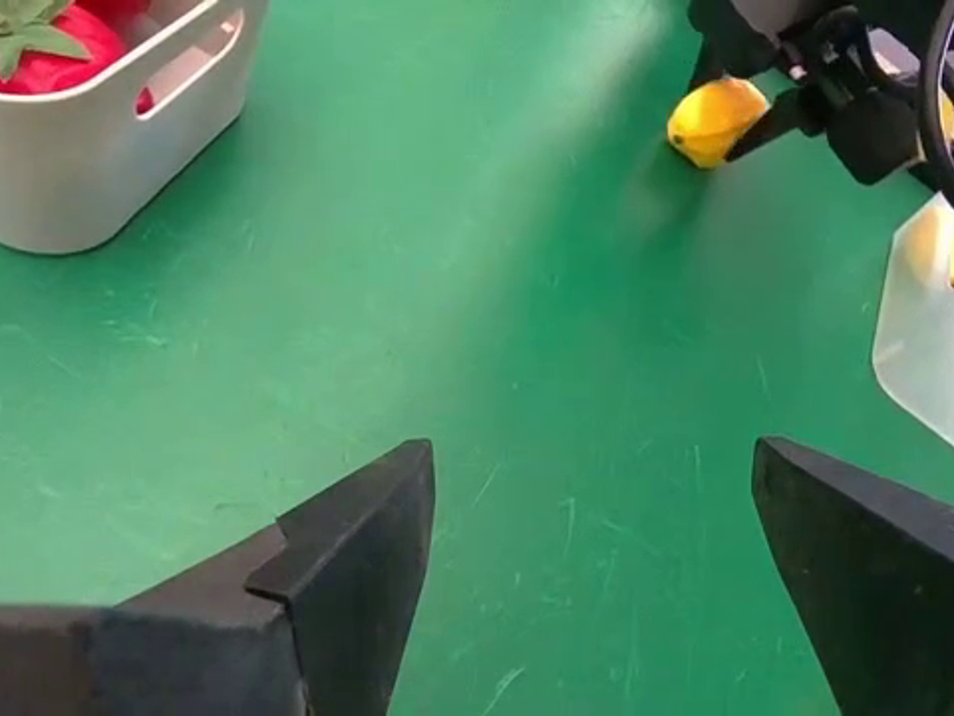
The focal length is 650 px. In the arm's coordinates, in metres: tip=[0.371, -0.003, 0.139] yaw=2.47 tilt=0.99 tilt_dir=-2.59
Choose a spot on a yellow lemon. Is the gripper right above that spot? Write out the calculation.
Yellow lemon: at (722, 108)
Where the gripper would land: (373, 617)
Error right in the picture ≈ 0.159 m
Error up in the picture ≈ 0.295 m
Picture right, in the arm's axes = (cos(yaw), sin(yaw)) = (cos(2.47), sin(2.47)) = (-0.783, 0.622)
Picture up, in the arm's axes = (-sin(yaw), cos(yaw)) = (-0.622, -0.783)
Move = error right * picture right + error up * picture up = 0.159 * (-0.783, 0.622) + 0.295 * (-0.622, -0.783) = (-0.308, -0.132) m
Goal = tip + move = (0.371, -0.003) + (-0.308, -0.132) = (0.063, -0.135) m
Distance to move = sqrt((-0.308)^2 + (-0.132)^2) = 0.335 m
Lined up (within 0.02 m)? 0.335 >= 0.02, so no
